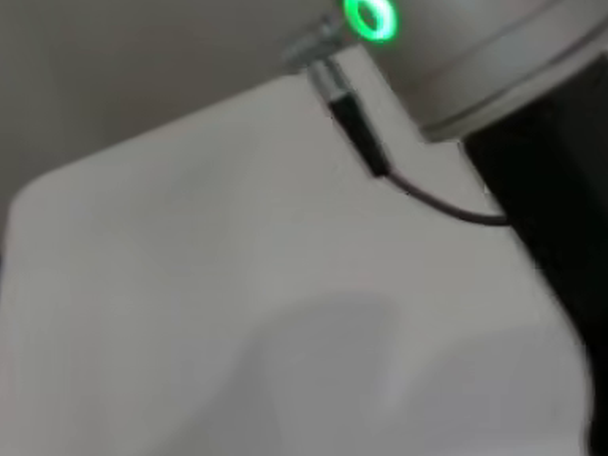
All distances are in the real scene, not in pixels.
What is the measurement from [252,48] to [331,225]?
40.5cm

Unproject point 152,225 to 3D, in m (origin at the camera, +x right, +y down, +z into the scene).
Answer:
(-0.096, -0.002, 0.626)

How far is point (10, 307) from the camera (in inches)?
24.32

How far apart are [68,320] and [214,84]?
1.360 ft

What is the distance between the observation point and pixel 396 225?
1.776 ft

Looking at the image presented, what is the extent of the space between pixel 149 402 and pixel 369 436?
0.131 m

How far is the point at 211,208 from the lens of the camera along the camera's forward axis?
61.7 centimetres

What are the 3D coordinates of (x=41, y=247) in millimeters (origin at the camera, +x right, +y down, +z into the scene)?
(-171, 12, 654)

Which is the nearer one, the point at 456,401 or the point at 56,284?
the point at 456,401

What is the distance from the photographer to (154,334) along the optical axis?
0.550 meters

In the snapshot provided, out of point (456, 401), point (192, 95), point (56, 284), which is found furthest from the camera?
point (192, 95)

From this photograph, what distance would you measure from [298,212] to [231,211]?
0.048 m

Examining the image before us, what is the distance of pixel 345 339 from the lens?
0.491m

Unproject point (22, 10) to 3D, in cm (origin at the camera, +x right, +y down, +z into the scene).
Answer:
(-25.8, -20.2, 91.1)

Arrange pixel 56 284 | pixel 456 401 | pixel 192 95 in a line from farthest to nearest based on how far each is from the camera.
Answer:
1. pixel 192 95
2. pixel 56 284
3. pixel 456 401

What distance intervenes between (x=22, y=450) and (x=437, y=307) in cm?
22.7

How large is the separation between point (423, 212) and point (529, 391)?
14.7cm

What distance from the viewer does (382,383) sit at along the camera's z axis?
1.510 feet

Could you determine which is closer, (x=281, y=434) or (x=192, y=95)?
(x=281, y=434)

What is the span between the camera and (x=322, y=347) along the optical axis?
0.493m

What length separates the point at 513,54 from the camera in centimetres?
23.7

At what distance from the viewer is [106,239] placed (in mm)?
633
